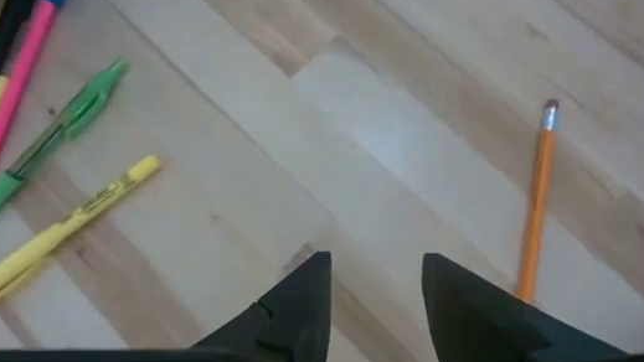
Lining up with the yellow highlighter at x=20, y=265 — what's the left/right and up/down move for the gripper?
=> 19 centimetres left and 6 centimetres down
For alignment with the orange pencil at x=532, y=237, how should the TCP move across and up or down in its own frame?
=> 10 centimetres right and 5 centimetres down
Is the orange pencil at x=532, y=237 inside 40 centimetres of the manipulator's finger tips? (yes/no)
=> yes
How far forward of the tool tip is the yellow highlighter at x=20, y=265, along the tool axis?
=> 11 centimetres
